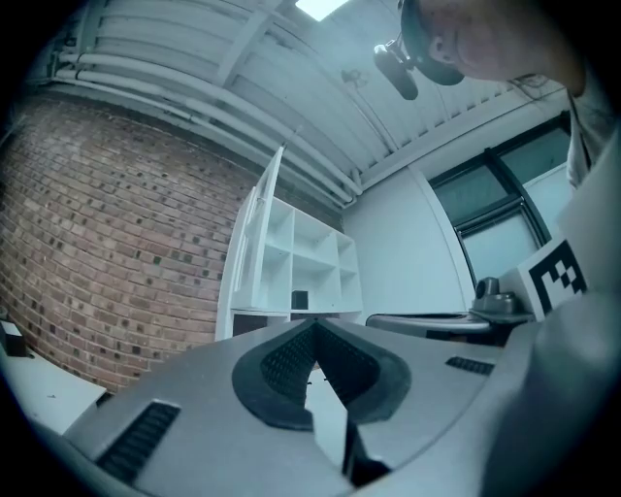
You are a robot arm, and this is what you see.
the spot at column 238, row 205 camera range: 1009 mm
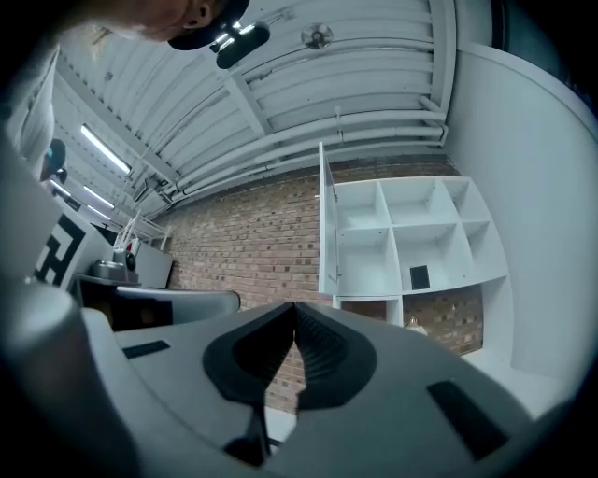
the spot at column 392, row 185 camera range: 759 mm
